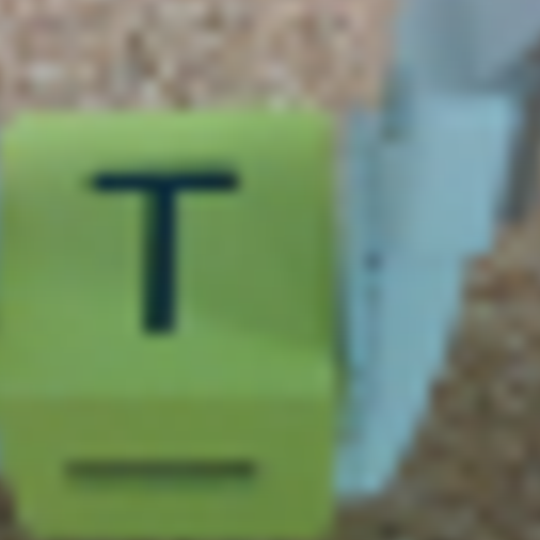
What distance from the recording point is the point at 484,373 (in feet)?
0.646

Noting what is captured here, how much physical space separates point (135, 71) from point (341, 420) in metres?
0.071

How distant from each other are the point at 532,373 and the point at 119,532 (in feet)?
0.172

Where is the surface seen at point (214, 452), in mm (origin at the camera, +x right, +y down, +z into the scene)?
(-6, 18, 167)

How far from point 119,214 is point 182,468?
2.8 cm

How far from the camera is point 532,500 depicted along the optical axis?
0.188 m

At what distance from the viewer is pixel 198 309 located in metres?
0.171

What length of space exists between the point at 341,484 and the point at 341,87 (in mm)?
63

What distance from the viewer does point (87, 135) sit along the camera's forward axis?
18.1cm

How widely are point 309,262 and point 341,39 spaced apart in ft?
0.205

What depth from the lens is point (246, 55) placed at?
0.226 metres

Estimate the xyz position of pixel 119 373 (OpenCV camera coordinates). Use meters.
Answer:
(-0.015, 0.010, 0.167)

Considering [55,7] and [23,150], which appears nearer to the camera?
[23,150]

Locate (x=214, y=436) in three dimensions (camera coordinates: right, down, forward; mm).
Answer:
(-6, 17, 166)

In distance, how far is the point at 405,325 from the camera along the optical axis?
0.551 feet

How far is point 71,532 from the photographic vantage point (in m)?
0.182

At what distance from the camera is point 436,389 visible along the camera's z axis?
196mm

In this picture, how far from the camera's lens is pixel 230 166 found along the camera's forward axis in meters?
0.176
